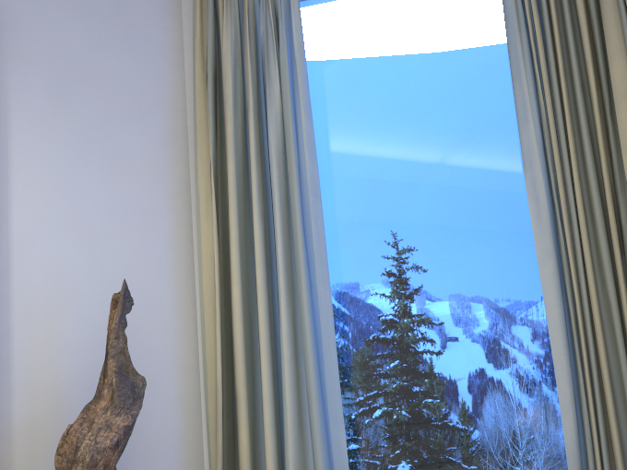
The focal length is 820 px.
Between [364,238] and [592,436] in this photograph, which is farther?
[364,238]

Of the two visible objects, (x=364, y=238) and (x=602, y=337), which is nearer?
(x=602, y=337)

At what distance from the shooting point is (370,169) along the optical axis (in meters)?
2.38

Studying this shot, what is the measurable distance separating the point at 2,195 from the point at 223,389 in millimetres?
803

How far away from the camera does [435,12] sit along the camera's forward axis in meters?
2.42

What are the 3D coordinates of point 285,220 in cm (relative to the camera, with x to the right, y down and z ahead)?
(-8, -4, 228)

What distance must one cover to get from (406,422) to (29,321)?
3.44 ft

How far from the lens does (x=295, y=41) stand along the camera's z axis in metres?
2.39

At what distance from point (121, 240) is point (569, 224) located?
1216 millimetres

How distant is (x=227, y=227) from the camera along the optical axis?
7.75 ft

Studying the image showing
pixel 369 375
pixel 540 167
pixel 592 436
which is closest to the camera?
pixel 592 436

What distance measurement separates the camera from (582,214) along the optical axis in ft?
6.85

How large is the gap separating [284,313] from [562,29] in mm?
1063

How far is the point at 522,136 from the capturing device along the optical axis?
7.08 ft

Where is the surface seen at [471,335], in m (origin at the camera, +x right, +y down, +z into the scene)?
(0.43, 0.28, 2.23)

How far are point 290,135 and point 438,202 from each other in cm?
46

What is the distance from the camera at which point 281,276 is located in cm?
222

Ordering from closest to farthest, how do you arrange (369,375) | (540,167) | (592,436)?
(592,436) < (540,167) < (369,375)

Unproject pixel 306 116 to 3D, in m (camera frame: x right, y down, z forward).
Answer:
(-0.02, -0.34, 2.35)

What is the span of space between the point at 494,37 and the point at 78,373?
4.89 feet

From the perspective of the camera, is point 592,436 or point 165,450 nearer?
point 592,436

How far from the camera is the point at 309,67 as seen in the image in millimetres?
2494

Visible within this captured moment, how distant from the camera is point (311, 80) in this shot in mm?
2484
